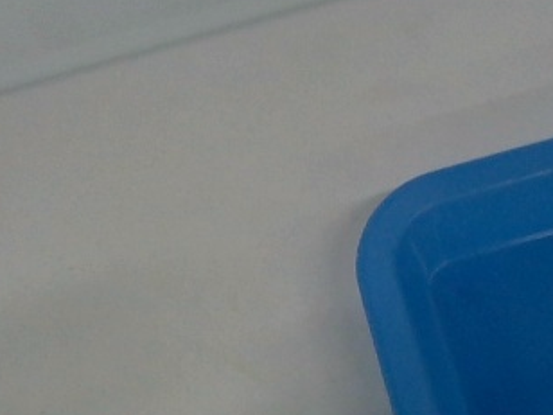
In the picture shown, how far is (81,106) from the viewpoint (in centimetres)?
34.4

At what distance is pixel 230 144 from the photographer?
31.6 centimetres

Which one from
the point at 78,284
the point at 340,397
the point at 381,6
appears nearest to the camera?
the point at 340,397

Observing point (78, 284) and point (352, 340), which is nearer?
point (352, 340)

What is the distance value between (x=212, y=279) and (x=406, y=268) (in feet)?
0.260

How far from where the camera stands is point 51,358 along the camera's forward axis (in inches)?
11.13

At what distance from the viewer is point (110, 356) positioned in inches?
10.94

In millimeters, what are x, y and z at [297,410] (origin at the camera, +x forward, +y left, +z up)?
(251, -7, -71)

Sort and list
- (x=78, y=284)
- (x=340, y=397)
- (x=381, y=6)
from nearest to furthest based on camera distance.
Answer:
1. (x=340, y=397)
2. (x=78, y=284)
3. (x=381, y=6)

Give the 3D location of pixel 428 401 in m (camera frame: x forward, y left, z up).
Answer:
(0.215, -0.046, -0.059)

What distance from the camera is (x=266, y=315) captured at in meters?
0.272

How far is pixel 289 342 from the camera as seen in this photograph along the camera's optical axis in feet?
0.869

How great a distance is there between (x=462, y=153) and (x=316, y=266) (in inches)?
2.95

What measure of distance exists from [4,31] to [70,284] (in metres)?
0.129

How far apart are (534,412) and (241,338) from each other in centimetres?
10.8

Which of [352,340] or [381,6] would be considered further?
[381,6]

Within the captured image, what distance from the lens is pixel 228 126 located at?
12.65 inches

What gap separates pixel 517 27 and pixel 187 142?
0.498 feet

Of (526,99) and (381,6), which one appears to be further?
(381,6)

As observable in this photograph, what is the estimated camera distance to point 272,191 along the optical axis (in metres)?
0.300

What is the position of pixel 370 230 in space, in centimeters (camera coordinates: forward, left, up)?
(24.5, -3.2, -0.8)

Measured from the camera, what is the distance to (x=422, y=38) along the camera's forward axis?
1.066 ft

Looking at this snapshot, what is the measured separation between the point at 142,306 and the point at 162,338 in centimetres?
1.6
